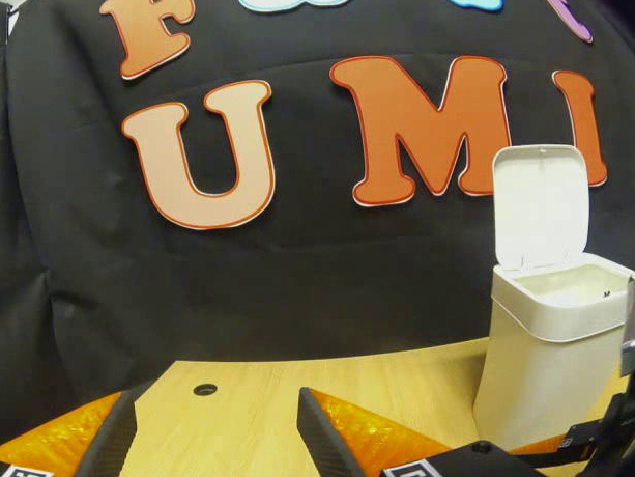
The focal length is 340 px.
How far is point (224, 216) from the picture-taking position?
63.1 centimetres

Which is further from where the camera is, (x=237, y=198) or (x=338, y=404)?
(x=237, y=198)

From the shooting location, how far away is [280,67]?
0.542 m

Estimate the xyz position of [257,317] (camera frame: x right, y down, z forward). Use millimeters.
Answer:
(-125, 196, 692)

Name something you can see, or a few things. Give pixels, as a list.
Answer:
- bin (535, 368)

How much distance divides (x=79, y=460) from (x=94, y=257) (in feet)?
2.239

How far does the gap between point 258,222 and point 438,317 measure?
0.431m

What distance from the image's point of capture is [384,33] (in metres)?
0.517

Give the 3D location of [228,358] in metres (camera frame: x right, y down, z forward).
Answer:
(-0.193, 0.317, 0.703)

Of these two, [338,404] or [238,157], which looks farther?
[238,157]

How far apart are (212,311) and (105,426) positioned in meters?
0.622

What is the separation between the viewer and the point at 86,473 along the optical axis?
54mm

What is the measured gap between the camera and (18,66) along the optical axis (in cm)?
42.9

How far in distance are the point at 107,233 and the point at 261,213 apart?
0.347 m

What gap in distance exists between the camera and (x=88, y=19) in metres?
0.491

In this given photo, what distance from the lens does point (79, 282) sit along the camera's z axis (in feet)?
1.922

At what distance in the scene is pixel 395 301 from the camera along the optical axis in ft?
2.178
